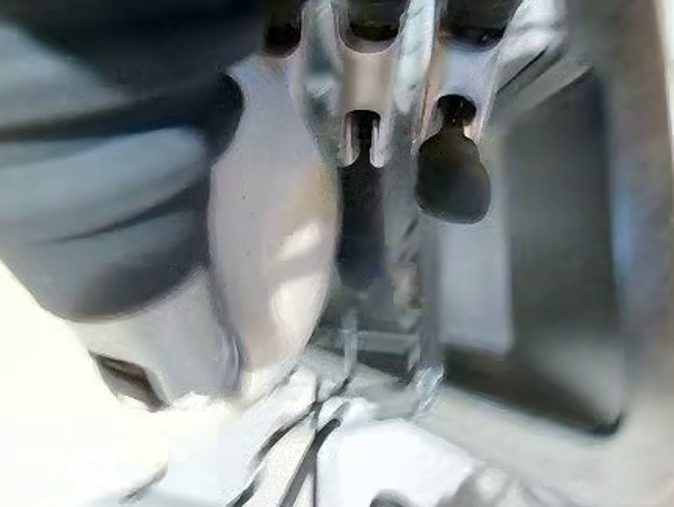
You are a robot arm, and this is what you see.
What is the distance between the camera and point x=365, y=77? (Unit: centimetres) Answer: ~12.5 cm
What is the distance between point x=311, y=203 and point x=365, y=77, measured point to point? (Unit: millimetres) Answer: ~42 mm
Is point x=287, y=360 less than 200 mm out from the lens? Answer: Yes
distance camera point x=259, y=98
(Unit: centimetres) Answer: ~8.5 cm
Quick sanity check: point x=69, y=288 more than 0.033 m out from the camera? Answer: Yes
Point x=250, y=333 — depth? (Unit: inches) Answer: ~4.2 in
